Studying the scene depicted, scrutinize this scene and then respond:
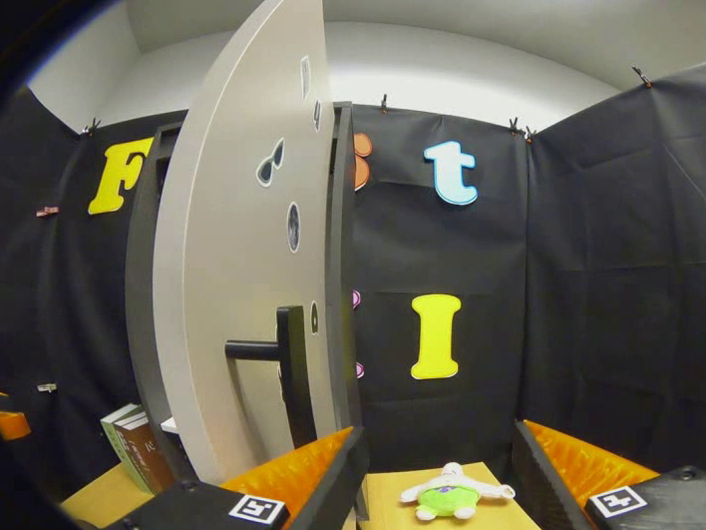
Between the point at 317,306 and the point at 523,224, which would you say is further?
the point at 523,224

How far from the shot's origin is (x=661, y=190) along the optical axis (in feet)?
1.480

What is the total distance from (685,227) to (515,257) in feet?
1.833

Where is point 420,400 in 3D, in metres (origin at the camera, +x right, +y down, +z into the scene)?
(0.184, 0.460, 0.859)

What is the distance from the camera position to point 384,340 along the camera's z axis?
2.855 ft

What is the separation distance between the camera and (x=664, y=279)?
444 millimetres

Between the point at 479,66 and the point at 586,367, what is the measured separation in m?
1.382

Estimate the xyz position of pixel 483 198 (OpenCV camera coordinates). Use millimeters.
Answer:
(402, -248, 932)

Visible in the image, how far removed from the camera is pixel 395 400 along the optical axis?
2.809 feet

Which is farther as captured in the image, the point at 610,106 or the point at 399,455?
the point at 399,455

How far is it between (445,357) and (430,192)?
1.856ft

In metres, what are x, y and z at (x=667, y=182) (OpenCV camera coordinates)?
(0.681, -0.238, 0.432)

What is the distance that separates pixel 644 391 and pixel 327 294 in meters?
0.727

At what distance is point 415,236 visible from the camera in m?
0.900

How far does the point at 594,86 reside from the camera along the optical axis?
1.103 meters

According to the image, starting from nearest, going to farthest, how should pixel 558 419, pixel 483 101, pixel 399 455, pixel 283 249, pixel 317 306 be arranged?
pixel 283 249, pixel 317 306, pixel 558 419, pixel 399 455, pixel 483 101

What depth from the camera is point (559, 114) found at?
1042mm

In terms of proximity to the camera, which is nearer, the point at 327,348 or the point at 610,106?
the point at 327,348

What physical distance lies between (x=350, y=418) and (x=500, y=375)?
70.2cm

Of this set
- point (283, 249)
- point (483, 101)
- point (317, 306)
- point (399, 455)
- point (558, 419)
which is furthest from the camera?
point (483, 101)

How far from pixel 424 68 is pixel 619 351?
4.300 feet

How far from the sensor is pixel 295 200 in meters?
0.272

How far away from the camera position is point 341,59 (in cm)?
104.9
